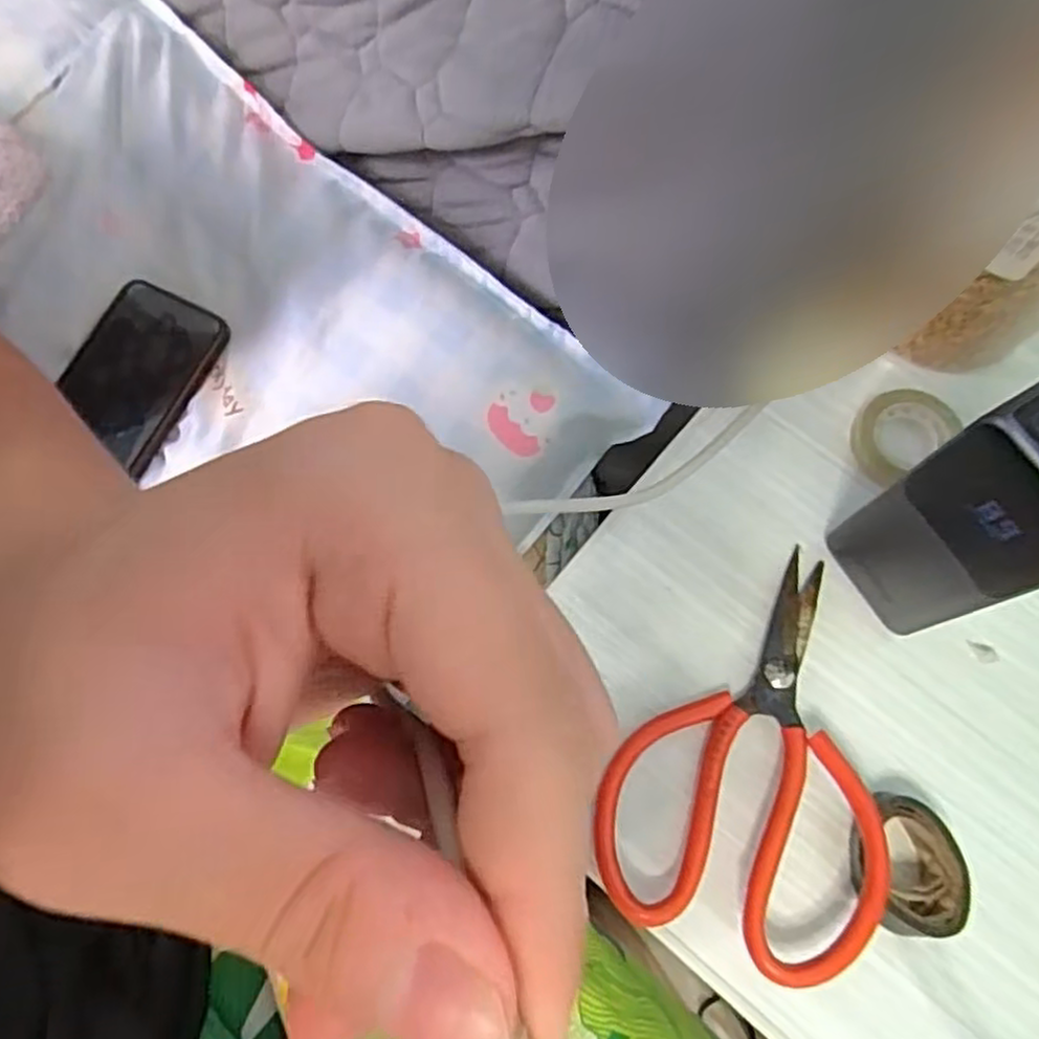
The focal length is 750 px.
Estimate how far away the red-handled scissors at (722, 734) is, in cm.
30.4
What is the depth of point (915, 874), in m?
0.283
